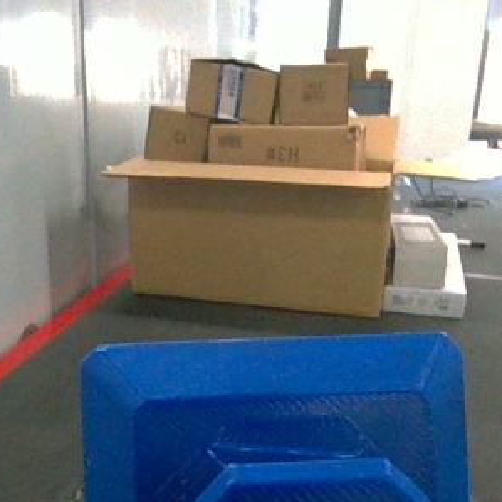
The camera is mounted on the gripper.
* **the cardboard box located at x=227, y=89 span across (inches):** 3.9
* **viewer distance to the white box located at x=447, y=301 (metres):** 1.210
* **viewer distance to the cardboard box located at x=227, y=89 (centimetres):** 120.1
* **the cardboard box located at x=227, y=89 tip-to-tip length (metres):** 0.155
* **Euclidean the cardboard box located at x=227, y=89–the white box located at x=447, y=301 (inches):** 21.4
